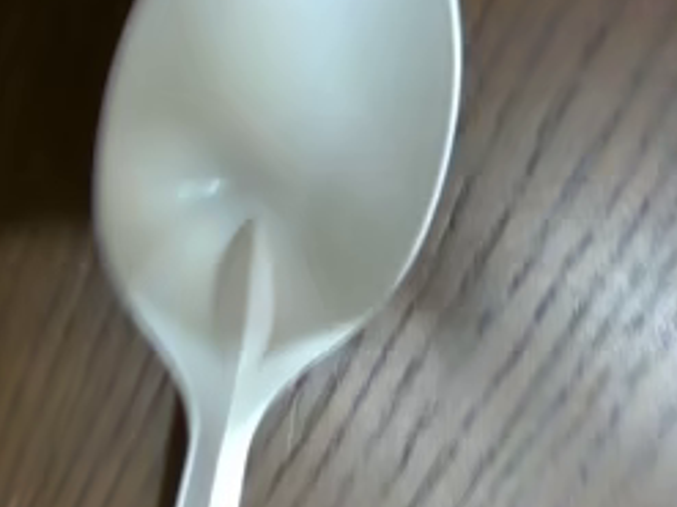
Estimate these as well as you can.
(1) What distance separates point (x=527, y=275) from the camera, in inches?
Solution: Maybe 4.7 in.
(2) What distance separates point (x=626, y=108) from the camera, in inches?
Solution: Maybe 4.5 in.
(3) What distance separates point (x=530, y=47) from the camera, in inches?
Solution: Maybe 4.3 in.
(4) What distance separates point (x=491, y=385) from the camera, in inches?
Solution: Maybe 4.9 in.
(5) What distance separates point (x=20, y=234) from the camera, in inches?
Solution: Maybe 4.2 in.
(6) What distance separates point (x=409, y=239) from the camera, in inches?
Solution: Maybe 4.3 in.
